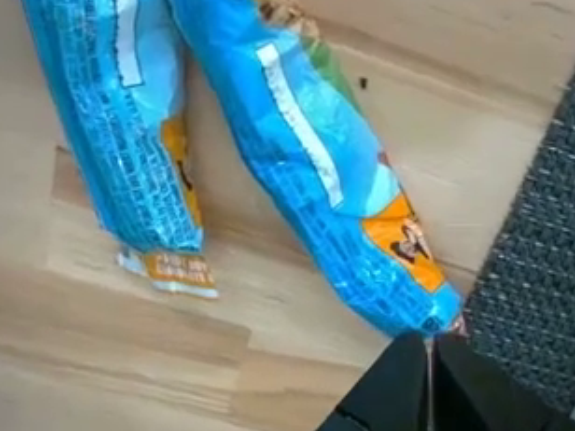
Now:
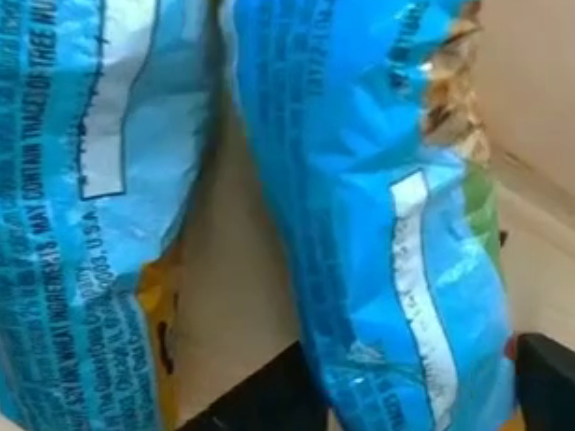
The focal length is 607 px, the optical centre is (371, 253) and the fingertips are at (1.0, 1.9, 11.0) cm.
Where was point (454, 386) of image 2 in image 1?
[333, 168]
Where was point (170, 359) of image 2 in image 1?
[189, 182]
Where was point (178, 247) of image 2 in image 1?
[184, 122]
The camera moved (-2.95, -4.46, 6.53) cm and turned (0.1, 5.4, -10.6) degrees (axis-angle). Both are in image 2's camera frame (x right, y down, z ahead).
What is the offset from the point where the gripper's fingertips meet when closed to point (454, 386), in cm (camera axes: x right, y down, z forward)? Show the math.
Match in image 1: (333, 168)
Lens distortion: small
Corrected for the turn = (333, 168) rotated by (-0.1, -5.4, 10.6) degrees = (292, 157)
Parallax in y = 157 - 386 = -229 px
Pixels from centre = 157 - 253 = -96 px
Depth = (focal length · move down - pixels from centre · move ahead) / parallax = (607 · (-4.46) - (-96) · 6.53) / (-229) = (-2707.22 - (-626.88)) / (-229) = -2080.34 / (-229) = 9.1 cm
Right of the camera = (x - centre x) · depth / focal length = (454 - 371) · 9.1 / 607 = 1.2 cm
Down from the camera = (y - centre y) · depth / focal length = (386 - 253) · 9.1 / 607 = 2.0 cm
From the fingertips = (right, down, depth) - fingertips = (1.2, 2.0, 9.1) - (1.0, 1.9, 11.0) = (0.2, 0.1, -1.9) cm
If I closed now, would that point be between the fingertips? yes
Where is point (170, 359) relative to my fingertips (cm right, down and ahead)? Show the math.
Match in image 1: (189, 182)
Lens distortion: small
Corrected for the turn = (189, 182) rotated by (-0.1, -5.4, 10.6) degrees = (142, 142)
Parallax in y = 142 - 359 = -217 px
Pixels from centre = 142 - 253 = -111 px
Depth = (focal length · move down - pixels from centre · move ahead) / parallax = (607 · (-4.46) - (-111) · 6.53) / (-217) = (-2707.22 - (-724.83)) / (-217) = -1982.39 / (-217) = 9.1 cm
Right of the camera = (x - centre x) · depth / focal length = (170 - 371) · 9.1 / 607 = -3.0 cm
Down from the camera = (y - centre y) · depth / focal length = (359 - 253) · 9.1 / 607 = 1.6 cm
From the fingertips = (right, down, depth) - fingertips = (-3.0, 1.6, 9.1) - (1.0, 1.9, 11.0) = (-4.0, -0.3, -1.9) cm
If I closed now, would that point be between the fingertips? maybe
